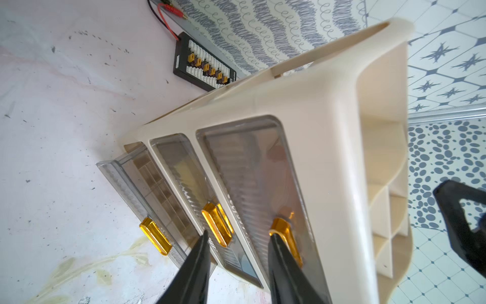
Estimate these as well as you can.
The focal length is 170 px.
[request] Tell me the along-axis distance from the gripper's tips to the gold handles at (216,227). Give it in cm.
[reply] 5.0 centimetres along the approach axis.
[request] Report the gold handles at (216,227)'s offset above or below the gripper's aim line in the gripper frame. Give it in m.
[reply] Move 0.047 metres down.
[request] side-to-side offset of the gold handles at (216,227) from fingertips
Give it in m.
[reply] Close to 0.022 metres to the left.
